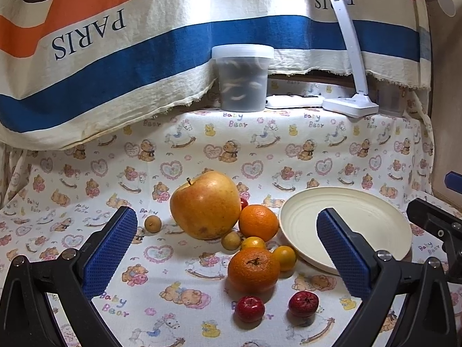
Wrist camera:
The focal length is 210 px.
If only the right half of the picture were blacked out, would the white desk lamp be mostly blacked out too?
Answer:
yes
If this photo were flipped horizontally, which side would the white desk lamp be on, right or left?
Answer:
left
